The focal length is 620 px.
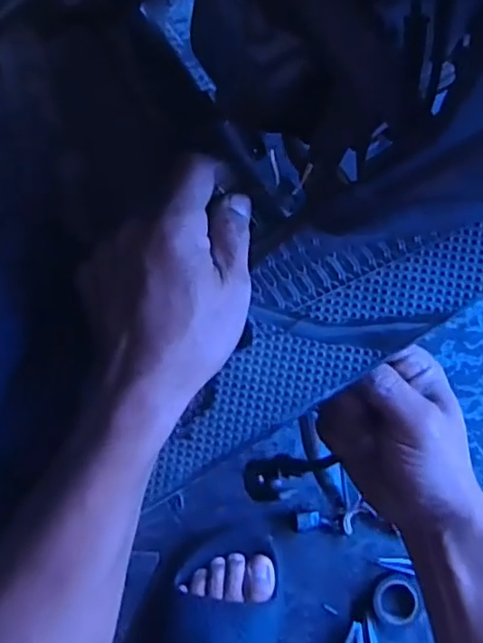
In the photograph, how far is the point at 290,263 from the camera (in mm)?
352

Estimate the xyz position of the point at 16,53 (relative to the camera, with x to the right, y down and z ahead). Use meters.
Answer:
(-0.150, -0.179, 0.394)

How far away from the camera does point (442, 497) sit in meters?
0.365

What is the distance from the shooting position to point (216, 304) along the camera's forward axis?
0.314m

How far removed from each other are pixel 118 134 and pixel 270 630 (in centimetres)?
48.3

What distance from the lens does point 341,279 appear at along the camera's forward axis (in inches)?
13.81

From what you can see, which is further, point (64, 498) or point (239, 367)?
point (239, 367)

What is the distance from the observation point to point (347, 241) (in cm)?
34.9

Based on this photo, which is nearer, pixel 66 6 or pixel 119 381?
pixel 119 381

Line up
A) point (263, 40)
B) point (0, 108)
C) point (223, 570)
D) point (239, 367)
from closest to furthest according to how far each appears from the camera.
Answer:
point (263, 40) < point (239, 367) < point (0, 108) < point (223, 570)

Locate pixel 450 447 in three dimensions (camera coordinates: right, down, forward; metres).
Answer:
(0.118, 0.068, 0.366)

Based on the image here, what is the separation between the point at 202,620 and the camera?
62.0 cm

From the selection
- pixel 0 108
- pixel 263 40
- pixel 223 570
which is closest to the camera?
pixel 263 40

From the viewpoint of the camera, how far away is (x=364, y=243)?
1.142 ft

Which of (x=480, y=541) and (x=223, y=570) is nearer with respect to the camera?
(x=480, y=541)

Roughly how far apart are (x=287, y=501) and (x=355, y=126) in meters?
0.468

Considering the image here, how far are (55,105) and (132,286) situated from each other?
0.539 feet

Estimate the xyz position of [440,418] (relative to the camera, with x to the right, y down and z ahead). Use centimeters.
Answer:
(11.2, 5.2, 36.2)

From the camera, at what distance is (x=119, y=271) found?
0.317 m

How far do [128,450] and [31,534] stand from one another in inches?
2.38

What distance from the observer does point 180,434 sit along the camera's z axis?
368 millimetres

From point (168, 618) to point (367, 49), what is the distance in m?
0.555

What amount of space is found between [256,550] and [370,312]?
1.239 ft
